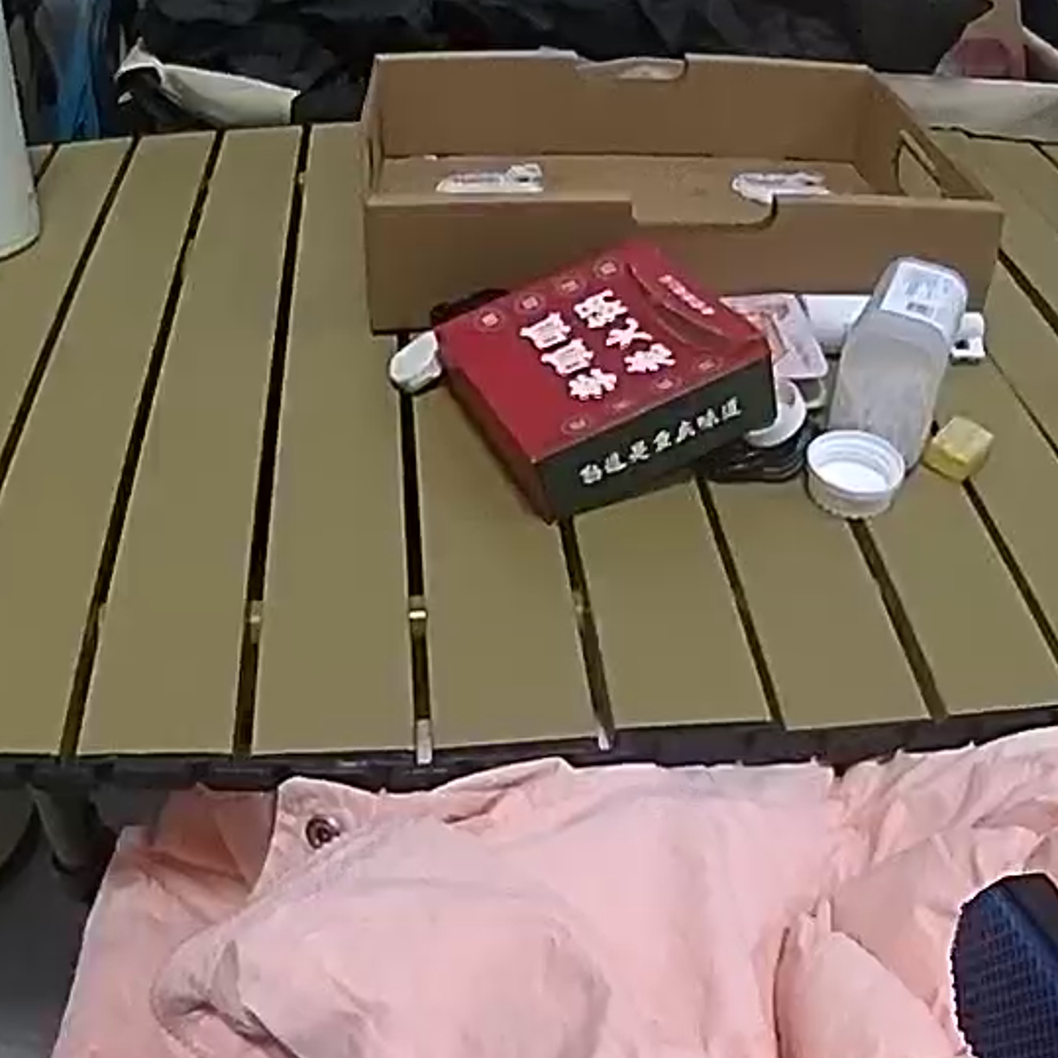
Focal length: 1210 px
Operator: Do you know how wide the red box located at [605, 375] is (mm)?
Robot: The span of the red box located at [605, 375] from edge to edge is 113 mm.
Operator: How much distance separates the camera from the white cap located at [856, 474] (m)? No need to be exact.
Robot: The distance from the camera to the white cap located at [856, 474] is 0.45 m.
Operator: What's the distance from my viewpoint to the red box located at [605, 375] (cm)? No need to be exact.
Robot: The red box located at [605, 375] appears at a camera distance of 45 cm.
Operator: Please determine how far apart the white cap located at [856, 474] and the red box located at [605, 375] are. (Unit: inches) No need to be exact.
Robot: The white cap located at [856, 474] and the red box located at [605, 375] are 4 in apart.
